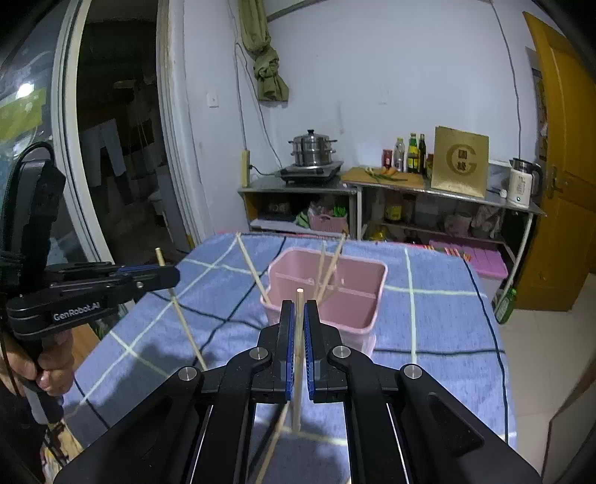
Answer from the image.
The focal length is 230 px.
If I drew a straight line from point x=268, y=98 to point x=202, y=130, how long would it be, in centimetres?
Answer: 65.7 centimetres
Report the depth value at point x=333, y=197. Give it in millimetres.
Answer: 1259 millimetres
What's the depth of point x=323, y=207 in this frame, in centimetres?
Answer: 129.9 centimetres
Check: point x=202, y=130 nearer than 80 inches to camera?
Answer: yes
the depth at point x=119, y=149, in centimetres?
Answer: 181.2 centimetres
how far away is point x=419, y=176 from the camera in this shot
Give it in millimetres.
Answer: 1142 millimetres
